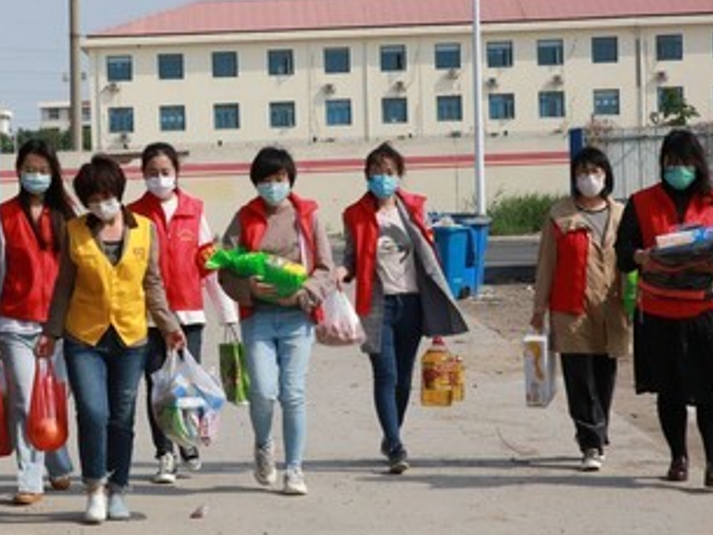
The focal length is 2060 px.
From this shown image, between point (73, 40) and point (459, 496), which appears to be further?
point (73, 40)

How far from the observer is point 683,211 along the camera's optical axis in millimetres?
11375

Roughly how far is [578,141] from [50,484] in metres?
21.3

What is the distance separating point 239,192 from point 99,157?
172 feet

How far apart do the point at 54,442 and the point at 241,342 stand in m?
1.53

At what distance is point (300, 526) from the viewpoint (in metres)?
9.99

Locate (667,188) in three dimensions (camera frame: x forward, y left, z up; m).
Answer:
(11.44, -1.70, 0.44)

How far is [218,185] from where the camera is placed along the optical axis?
207 feet

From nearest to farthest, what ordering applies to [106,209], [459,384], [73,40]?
[106,209] < [459,384] < [73,40]

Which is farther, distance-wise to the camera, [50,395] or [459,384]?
[459,384]

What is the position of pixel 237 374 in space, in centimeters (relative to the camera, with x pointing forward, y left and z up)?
(1181, 68, -62)

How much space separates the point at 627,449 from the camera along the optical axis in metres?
12.7

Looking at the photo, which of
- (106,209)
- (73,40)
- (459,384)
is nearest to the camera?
(106,209)

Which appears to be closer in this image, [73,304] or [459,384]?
[73,304]

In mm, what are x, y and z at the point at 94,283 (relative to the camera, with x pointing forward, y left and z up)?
(10209, 1300, -82)

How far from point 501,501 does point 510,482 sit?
2.33 feet

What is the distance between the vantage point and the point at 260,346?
11264 mm

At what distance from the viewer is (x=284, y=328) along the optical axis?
1126 centimetres

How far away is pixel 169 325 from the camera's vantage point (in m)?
10.7

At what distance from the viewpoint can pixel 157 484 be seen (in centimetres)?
1156

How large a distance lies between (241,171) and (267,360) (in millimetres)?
52429

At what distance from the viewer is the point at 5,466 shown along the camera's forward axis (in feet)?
41.1

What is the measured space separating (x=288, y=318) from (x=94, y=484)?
1.63 m
